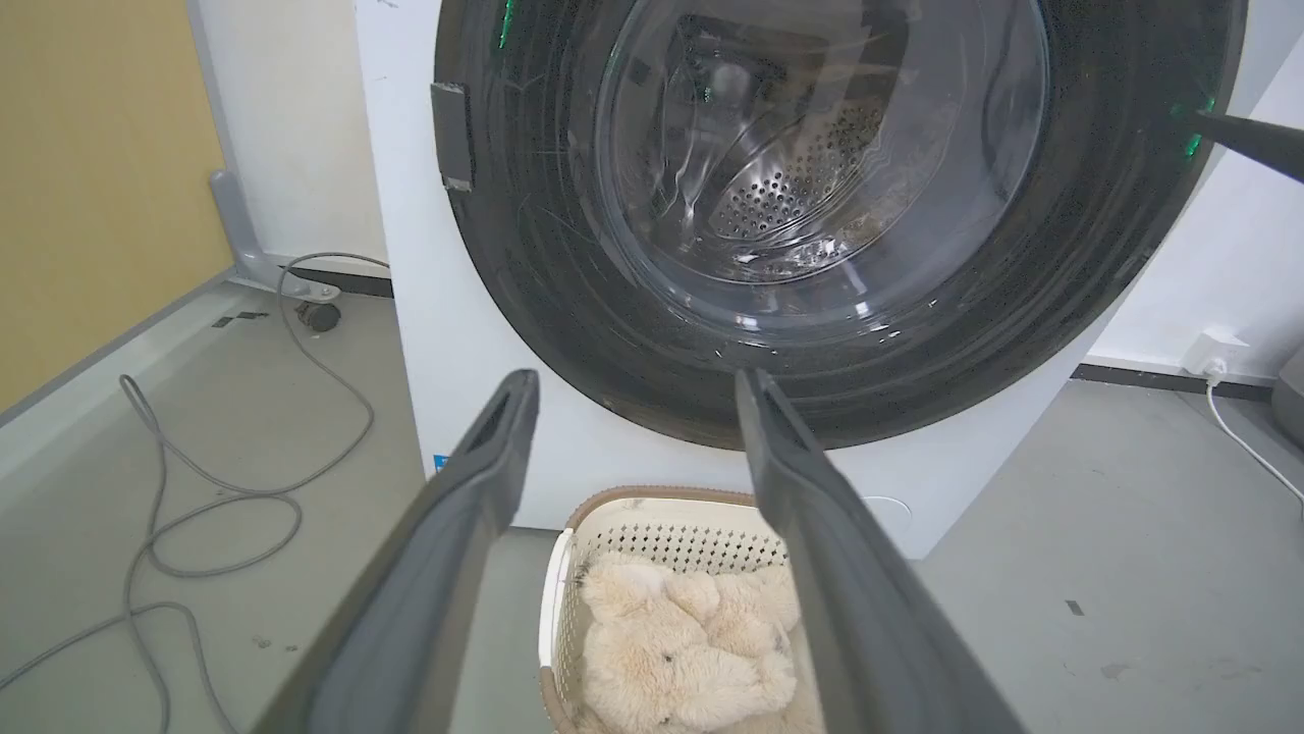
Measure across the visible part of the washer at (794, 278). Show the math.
True size ≈ 55.1 cm
Opposite edges: (393, 278), (1132, 278)
Size in pixels = 1132 − 393 = 739 px
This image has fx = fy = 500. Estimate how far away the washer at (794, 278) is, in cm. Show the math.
Distance from the camera = focal length × true size / size in pixels = 500 × 55.1 / 739 = 37.3 cm
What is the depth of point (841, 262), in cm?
43.1
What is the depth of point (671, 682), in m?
0.372
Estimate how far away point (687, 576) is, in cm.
45.8
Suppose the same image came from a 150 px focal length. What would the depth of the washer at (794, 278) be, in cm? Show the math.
Distance from the camera = focal length × true size / size in pixels = 150 × 55.1 / 739 = 11.2 cm
